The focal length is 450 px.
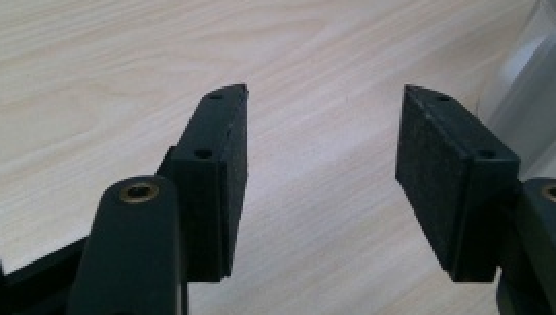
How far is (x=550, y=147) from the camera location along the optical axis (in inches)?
5.08

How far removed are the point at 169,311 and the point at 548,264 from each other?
0.170 feet

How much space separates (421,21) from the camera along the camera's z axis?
238 mm

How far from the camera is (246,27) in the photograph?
0.229m

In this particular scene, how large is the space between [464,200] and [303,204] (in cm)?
10.0

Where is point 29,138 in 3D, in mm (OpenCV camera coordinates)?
(-103, -8, 188)

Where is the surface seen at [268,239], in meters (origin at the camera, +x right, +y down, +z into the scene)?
(-0.003, 0.030, 0.168)

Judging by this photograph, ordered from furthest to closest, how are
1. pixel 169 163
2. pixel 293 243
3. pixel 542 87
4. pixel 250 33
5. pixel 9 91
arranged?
pixel 250 33, pixel 9 91, pixel 293 243, pixel 542 87, pixel 169 163

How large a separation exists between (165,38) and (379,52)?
0.109m

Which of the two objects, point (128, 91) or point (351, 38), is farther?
point (351, 38)

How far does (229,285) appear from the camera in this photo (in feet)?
0.524

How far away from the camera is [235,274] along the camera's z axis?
162 millimetres

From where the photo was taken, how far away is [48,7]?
232mm

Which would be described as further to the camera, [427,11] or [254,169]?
[427,11]

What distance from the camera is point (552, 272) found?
0.062m

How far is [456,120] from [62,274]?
7.7 cm

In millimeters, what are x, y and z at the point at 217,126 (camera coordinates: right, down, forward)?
(-12, -6, 92)

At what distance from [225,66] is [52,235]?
10.3cm

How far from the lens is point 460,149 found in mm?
80

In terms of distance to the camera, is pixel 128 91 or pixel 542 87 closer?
pixel 542 87

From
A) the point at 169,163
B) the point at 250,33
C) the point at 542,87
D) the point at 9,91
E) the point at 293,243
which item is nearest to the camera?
the point at 169,163

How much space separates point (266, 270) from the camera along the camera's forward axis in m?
0.162

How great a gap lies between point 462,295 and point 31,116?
0.187 m
